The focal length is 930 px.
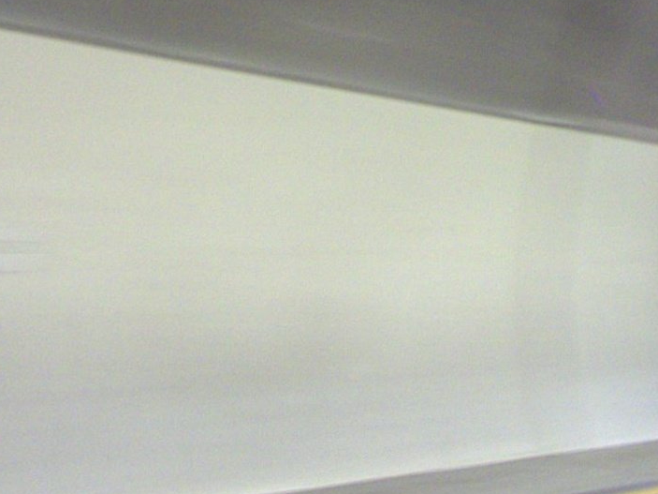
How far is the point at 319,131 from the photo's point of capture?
24.3 ft

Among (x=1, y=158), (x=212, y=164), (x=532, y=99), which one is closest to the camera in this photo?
(x=1, y=158)

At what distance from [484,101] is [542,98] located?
0.64 meters

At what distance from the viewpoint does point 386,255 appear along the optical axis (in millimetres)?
7837

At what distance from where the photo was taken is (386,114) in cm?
764

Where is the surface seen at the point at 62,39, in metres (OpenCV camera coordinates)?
(-1.64, -1.26, 6.39)

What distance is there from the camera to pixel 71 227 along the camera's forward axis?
21.8ft

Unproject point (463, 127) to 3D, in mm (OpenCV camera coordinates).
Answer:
(1177, -994, 8024)

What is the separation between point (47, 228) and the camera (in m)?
6.53

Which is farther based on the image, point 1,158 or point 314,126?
point 314,126

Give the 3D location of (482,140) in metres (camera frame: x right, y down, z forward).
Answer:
(1.36, -0.91, 8.16)

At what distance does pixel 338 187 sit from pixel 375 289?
88 cm

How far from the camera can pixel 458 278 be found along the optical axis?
324 inches

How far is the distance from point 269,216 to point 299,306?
2.36ft

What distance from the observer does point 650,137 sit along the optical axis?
9129 millimetres

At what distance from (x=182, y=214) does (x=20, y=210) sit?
1.06 metres

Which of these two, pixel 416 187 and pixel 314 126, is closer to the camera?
pixel 314 126

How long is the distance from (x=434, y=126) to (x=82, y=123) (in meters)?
2.81

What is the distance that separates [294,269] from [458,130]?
188 cm

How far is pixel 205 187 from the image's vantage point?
7040mm

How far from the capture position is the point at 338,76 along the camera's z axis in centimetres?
734

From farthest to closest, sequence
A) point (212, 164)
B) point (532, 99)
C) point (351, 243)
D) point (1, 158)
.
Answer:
1. point (532, 99)
2. point (351, 243)
3. point (212, 164)
4. point (1, 158)

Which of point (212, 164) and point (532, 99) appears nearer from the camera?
point (212, 164)
